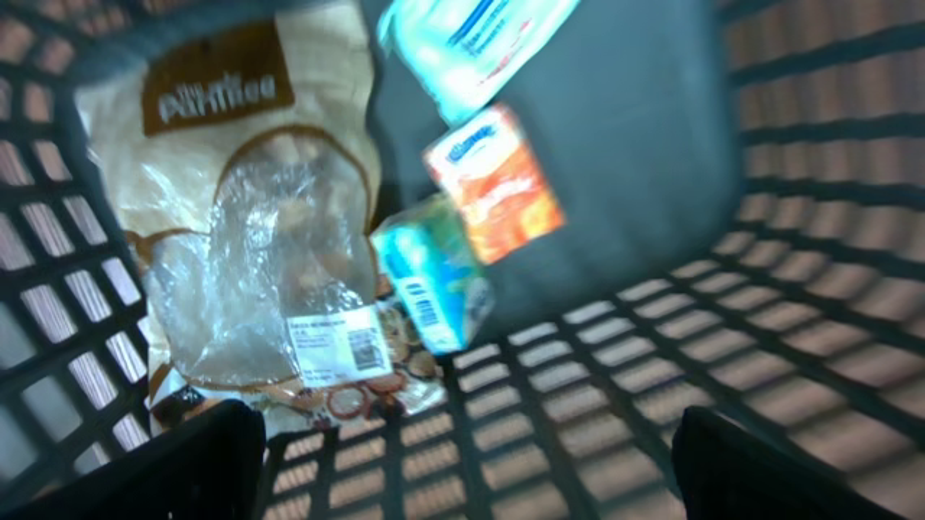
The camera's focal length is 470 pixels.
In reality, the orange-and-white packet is 2 inches wide.
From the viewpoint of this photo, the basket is 10 inches away.
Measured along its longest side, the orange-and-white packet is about 3 inches.
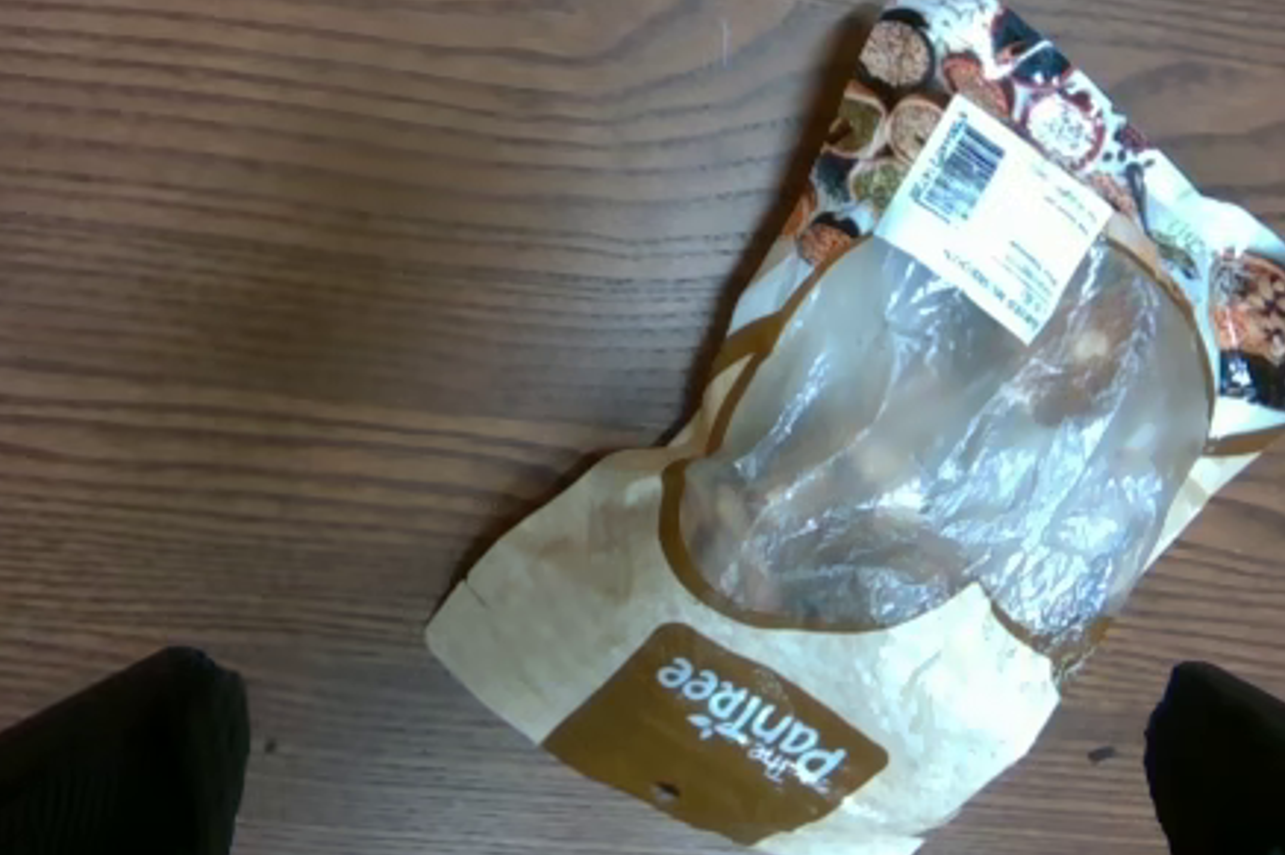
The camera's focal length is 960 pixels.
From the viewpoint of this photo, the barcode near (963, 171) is 9 inches away.
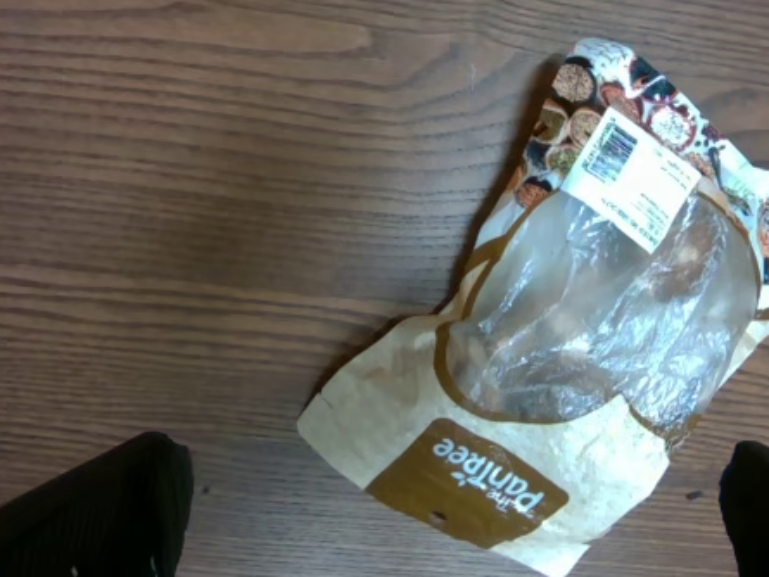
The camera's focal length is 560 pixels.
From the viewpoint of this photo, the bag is 9 inches away.
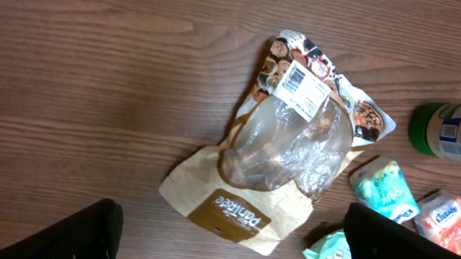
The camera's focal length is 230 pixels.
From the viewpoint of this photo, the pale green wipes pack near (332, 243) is 10 inches away.
